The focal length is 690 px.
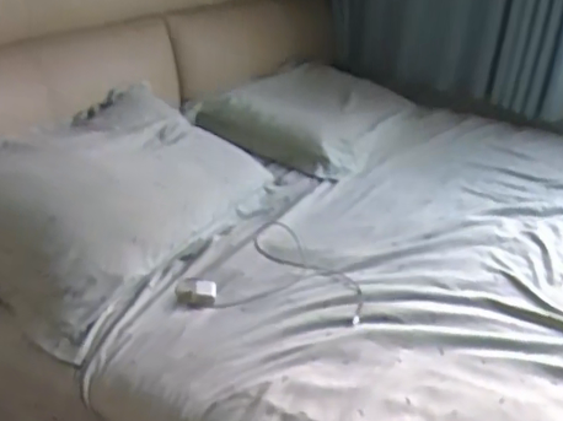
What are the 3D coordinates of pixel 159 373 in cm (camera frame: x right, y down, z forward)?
(-20.9, 28.0, 119.0)

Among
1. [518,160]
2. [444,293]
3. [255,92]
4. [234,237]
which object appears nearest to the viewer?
[444,293]

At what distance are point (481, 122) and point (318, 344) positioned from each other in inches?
47.81

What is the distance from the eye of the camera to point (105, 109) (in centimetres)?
210.6

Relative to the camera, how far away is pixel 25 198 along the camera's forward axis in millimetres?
1497

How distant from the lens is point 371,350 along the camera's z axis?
1.232 metres

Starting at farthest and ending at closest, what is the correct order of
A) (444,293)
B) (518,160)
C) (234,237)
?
(518,160) > (234,237) > (444,293)

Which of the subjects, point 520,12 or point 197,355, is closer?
point 197,355

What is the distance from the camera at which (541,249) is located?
1.559m

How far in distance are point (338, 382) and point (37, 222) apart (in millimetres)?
718

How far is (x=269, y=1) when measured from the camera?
2.696m

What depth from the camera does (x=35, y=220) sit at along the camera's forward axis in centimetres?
145.4

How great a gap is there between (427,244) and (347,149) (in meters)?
0.729

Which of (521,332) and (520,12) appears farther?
(520,12)

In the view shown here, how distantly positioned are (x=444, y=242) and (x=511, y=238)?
6.34 inches

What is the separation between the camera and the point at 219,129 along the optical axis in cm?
227.7

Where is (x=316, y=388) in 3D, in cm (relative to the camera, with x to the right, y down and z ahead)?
(5.9, 29.8, 114.5)

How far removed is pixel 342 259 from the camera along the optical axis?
154.4 centimetres

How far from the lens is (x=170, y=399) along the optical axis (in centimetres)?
112.0

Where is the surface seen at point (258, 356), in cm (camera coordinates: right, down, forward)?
(-4.0, 25.7, 121.3)

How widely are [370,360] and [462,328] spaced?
0.216 metres

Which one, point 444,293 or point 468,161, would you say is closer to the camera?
point 444,293

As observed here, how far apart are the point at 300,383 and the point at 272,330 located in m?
0.143
